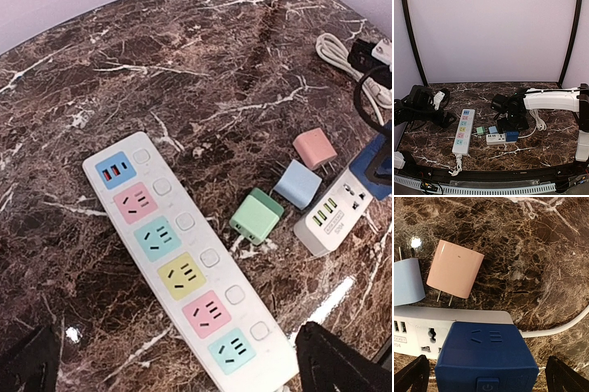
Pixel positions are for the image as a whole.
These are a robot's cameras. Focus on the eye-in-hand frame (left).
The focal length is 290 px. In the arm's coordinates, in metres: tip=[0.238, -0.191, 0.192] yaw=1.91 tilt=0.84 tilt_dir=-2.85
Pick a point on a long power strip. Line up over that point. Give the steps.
Long power strip: pixel (181, 271)
Spot straight below the gripper: (172, 325)
Gap right in the image ~ 0.010 m
Gap up in the image ~ 0.049 m
Image right, in the arm's axes = (cos(yaw), sin(yaw)) = (cos(1.91), sin(1.91)) = (-0.333, 0.943)
Image up, in the arm's axes = (-sin(yaw), cos(yaw)) = (-0.943, -0.333)
Move = gap right * image right + gap up * image up = 0.010 * (-0.333, 0.943) + 0.049 * (-0.943, -0.333) = (-0.050, -0.007) m
Goal = tip + move = (0.238, -0.191) + (-0.050, -0.007) = (0.188, -0.198) m
Distance to move = sqrt((-0.050)**2 + (-0.007)**2) = 0.050 m
Already lined up (within 0.02 m)? 0.050 >= 0.02, so no
